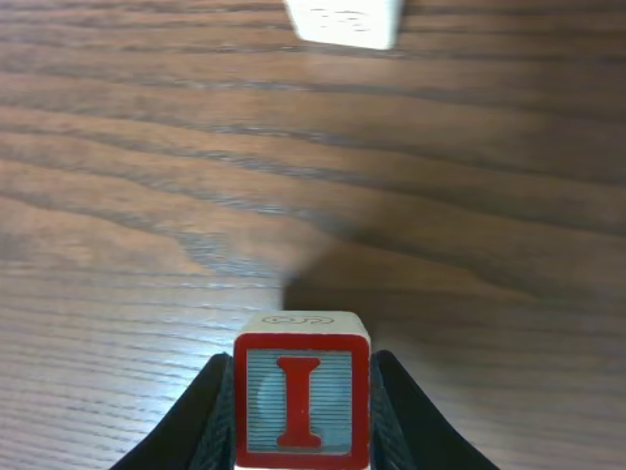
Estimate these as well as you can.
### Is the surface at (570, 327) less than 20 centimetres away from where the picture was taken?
yes

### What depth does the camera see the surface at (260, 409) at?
Close to 7.8 centimetres.

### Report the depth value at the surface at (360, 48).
13.4 centimetres, roughly.

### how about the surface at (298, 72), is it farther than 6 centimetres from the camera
yes

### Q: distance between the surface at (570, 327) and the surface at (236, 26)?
It's about 13.9 centimetres.

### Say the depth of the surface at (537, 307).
12.4 centimetres, roughly.

